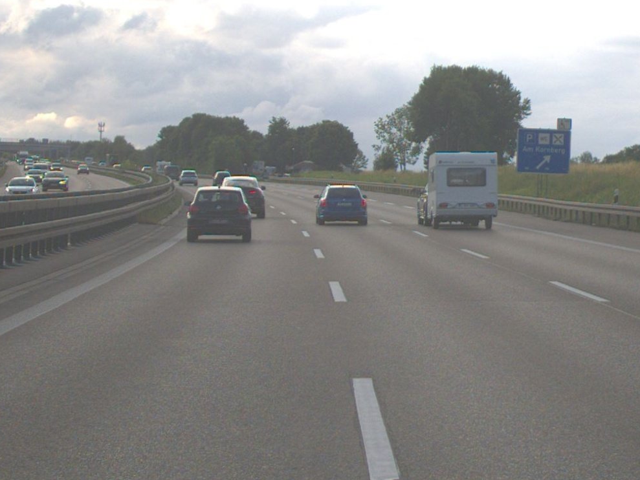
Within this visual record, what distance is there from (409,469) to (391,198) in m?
65.4

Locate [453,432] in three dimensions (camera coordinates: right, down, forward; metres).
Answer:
(0.81, 1.16, 13.45)

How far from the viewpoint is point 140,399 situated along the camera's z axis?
50.4ft

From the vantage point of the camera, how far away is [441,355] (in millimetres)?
19113

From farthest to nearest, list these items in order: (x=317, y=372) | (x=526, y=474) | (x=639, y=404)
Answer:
(x=317, y=372)
(x=639, y=404)
(x=526, y=474)

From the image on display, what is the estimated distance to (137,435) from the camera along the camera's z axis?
43.8 feet

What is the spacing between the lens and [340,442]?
1297 centimetres

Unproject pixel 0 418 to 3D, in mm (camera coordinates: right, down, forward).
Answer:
(-2058, 1139, 14399)

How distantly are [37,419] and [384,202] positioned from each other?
207 feet

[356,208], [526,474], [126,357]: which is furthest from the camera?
[356,208]

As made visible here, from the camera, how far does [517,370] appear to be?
17973 millimetres

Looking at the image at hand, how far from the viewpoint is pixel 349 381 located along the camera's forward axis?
1690cm

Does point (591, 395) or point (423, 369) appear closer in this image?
point (591, 395)

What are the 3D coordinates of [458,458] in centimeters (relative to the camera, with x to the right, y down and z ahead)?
(76, 119, 1214)

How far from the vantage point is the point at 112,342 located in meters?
20.6

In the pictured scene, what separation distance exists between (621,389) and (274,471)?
524 cm

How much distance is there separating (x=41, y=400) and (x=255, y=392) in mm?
1591

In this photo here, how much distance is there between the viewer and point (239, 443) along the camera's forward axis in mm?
12860

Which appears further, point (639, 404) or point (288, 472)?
point (639, 404)

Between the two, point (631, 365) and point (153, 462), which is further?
point (631, 365)

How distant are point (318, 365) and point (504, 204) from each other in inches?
2081

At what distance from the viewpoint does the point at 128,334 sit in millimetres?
21661

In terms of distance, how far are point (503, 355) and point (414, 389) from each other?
3071 mm
